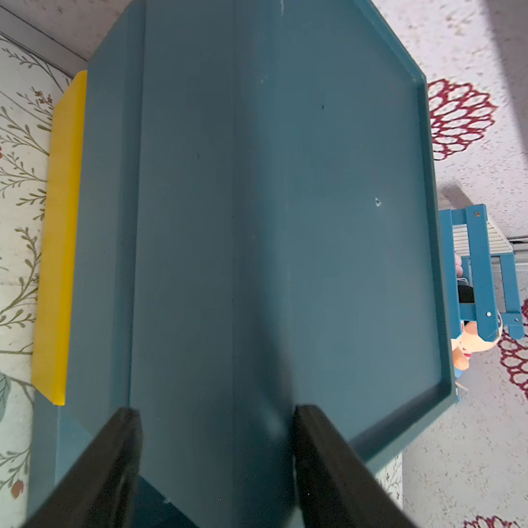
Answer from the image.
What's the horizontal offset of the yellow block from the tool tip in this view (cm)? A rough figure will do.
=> left by 10 cm
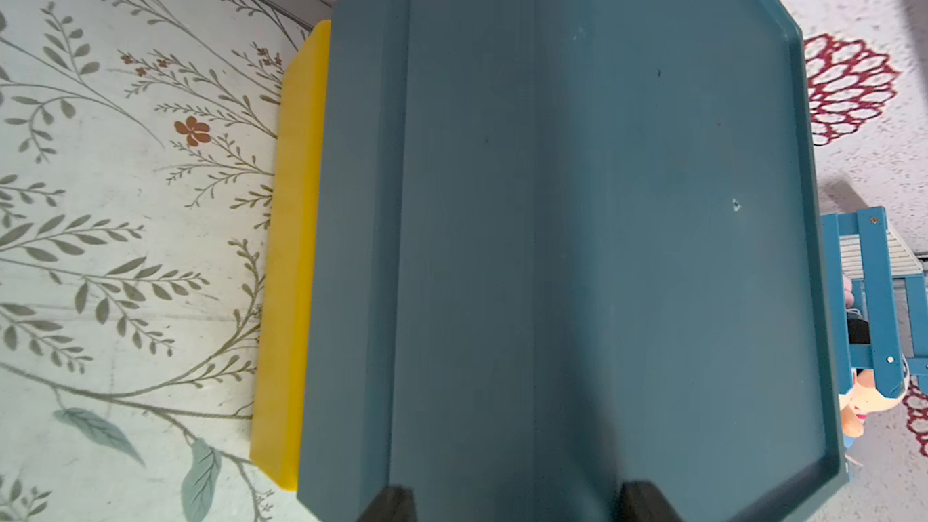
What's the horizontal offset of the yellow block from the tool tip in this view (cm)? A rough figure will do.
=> left by 11 cm
